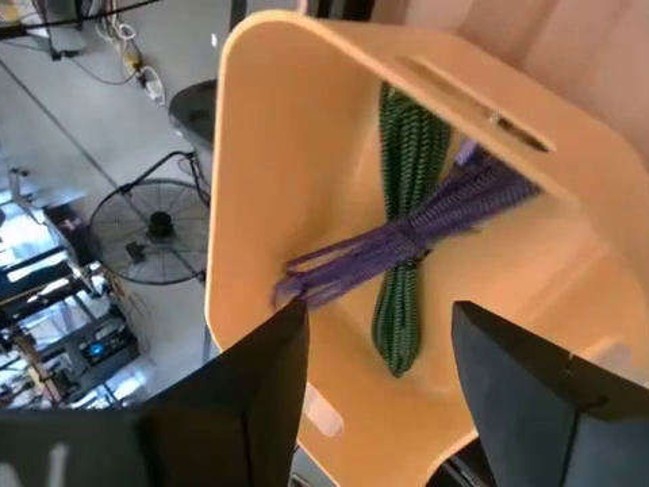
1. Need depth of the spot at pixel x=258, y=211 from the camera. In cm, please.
19.6 centimeters, roughly.
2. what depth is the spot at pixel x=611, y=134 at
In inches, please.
About 5.4 inches.
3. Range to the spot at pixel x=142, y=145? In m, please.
It's roughly 2.358 meters from the lens.
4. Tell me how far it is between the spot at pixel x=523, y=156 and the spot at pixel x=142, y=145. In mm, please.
I'd say 2525 millimeters.
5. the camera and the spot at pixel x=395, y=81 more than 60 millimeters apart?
Yes
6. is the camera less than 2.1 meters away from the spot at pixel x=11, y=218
No
